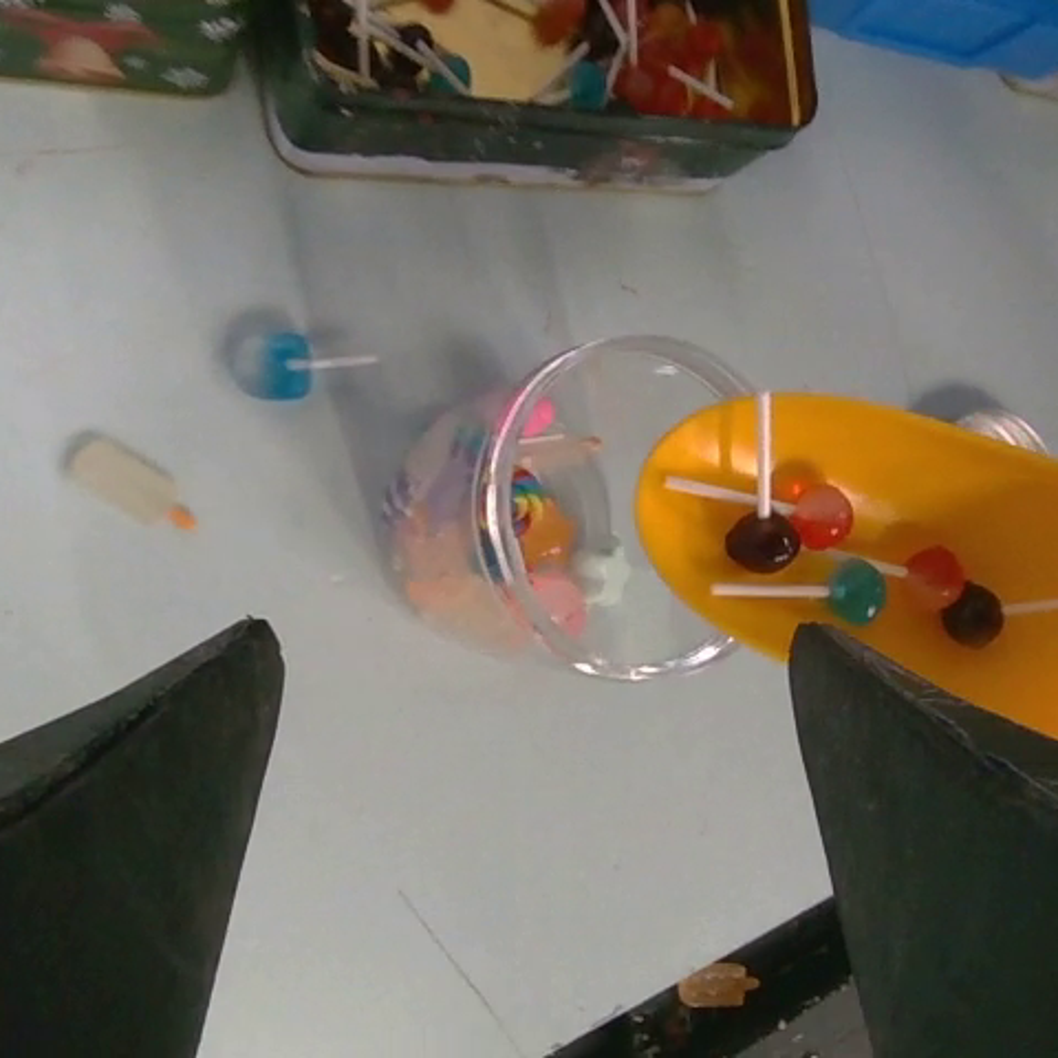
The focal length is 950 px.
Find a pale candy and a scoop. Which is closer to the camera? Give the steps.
Pale candy: pixel (128, 479), depth ≈ 26.6 cm
Scoop: pixel (966, 576), depth ≈ 22.1 cm
Compare the depths: 22.1 < 26.6
Closer: scoop
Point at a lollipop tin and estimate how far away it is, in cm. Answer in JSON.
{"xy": [547, 69], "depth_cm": 32.4}
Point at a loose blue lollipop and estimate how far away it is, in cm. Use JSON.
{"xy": [272, 364], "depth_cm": 28.0}
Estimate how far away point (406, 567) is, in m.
0.283
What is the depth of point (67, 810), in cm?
8.3
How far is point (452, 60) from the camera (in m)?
0.302
